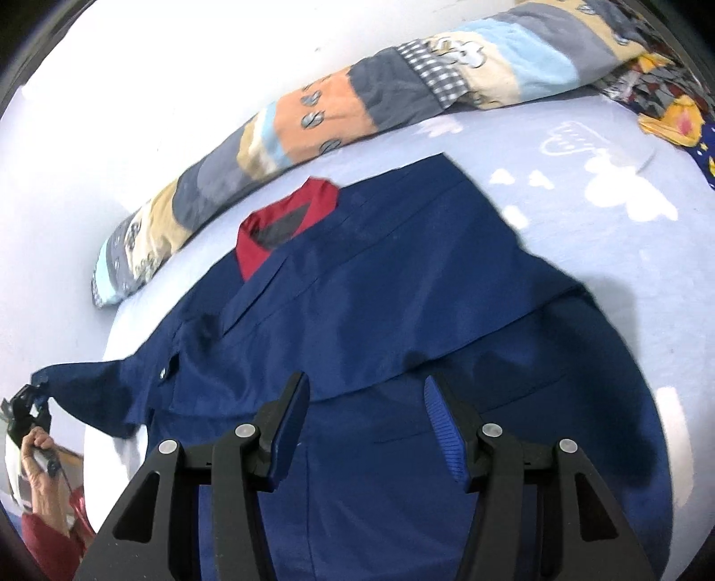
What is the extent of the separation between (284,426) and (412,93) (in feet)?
1.572

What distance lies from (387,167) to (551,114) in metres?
0.296

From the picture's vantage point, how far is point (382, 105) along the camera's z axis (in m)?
0.368

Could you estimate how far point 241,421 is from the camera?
0.231 m

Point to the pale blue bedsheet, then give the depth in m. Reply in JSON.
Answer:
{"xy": [559, 188], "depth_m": 0.214}

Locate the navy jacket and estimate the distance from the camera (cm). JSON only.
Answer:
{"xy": [380, 313], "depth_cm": 22.1}

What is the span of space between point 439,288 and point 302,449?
0.166m

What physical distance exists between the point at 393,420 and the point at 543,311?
0.414ft

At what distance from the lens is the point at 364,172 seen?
0.373 meters

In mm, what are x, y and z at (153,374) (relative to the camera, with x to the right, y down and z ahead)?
(-316, 103, 317)

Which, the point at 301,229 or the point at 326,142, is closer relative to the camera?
the point at 301,229

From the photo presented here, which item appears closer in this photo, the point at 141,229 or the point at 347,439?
the point at 347,439

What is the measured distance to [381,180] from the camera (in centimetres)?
31.6

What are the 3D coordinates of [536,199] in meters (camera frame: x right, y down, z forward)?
(0.173, -0.106, 0.220)

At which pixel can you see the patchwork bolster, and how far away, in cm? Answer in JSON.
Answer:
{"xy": [358, 103], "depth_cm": 36.9}

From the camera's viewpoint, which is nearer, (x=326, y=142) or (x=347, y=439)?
(x=347, y=439)

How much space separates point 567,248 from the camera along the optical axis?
18.3 cm

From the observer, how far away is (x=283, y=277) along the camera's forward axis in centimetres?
29.5

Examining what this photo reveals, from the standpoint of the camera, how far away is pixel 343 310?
239 mm

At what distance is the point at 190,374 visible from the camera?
27.0cm
